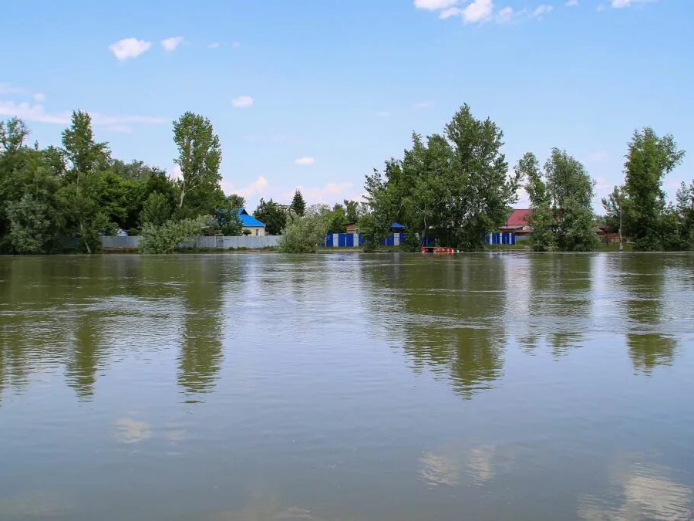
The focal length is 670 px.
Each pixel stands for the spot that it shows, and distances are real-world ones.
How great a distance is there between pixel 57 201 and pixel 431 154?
3970 cm

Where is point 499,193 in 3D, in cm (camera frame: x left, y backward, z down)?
(-1684, -7356, -741)

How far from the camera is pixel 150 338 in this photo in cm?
1243

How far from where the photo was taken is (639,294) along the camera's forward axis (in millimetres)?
20683

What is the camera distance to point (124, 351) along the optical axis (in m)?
11.0

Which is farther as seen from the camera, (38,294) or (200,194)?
(200,194)

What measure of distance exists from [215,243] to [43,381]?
230 ft

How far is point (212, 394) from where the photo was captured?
8.13 m

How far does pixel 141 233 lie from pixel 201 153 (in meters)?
11.7

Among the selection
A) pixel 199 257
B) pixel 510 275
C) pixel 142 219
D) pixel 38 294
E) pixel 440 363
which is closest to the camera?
pixel 440 363

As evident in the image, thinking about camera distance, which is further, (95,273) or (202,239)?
(202,239)

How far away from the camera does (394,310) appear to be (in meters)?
17.0

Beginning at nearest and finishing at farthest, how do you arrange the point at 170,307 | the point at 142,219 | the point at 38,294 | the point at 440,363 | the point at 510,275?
the point at 440,363 → the point at 170,307 → the point at 38,294 → the point at 510,275 → the point at 142,219

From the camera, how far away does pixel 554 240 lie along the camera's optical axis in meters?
75.8

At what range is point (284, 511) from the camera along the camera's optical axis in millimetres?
4850

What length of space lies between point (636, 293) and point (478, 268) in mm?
16655

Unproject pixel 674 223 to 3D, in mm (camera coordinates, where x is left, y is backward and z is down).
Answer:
(-38938, -78744, -4401)

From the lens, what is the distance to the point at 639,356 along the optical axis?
10.4 metres

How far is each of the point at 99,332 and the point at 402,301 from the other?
8.94 meters

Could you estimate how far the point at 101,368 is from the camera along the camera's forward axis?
9.67 m

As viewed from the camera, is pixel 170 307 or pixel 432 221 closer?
pixel 170 307

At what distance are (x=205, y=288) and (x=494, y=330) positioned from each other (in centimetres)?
1370

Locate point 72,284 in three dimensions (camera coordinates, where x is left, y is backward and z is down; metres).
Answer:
(10.71, -26.28, 0.93)
